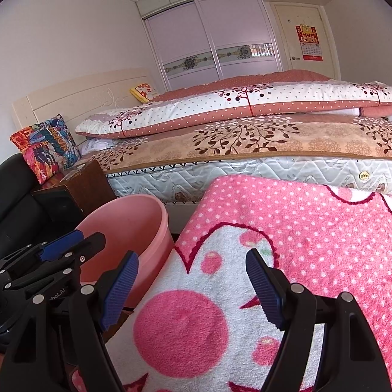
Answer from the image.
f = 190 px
**Question:** how far is the bucket at pixel (134,229) from the point at (65,306) in real life
[cm]
**Answer:** 36.4 centimetres

**Question:** How far away from the viewer does the bucket at pixel (134,229) sit in cm?
**Answer:** 41.3 centimetres

**Question:** What's the range from the camera to the blanket at pixel (315,226) in cm?
**Answer:** 22.8 centimetres

**Question:** Camera-to-point at (160,65) range in cm?
**Answer:** 229.8 centimetres

**Question:** Report the depth value at the point at (65,306). [cm]
**Answer:** 6.0 centimetres

**Question:** Which object has the greater depth, the point at (273,338) or the point at (132,304)?
**Answer:** the point at (132,304)

